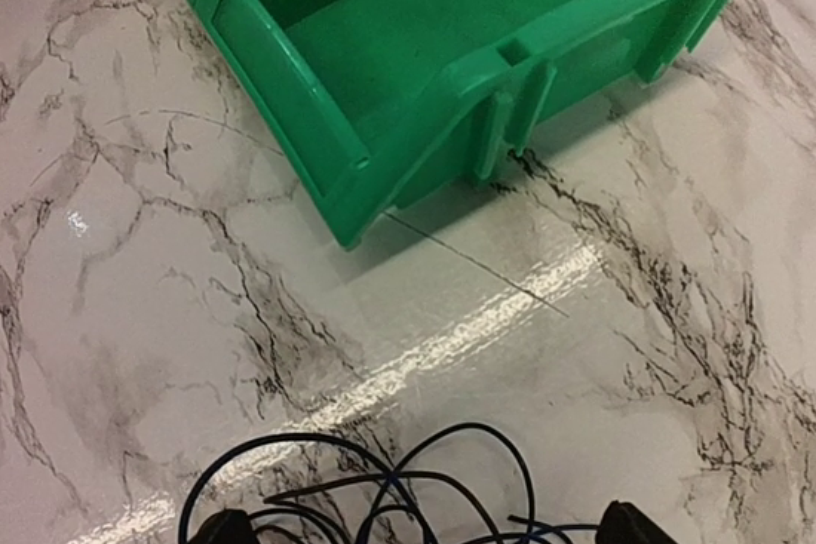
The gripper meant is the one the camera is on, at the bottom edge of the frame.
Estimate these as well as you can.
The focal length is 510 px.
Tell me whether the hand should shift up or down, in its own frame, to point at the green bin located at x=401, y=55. up
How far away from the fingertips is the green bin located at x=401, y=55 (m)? around 0.176 m
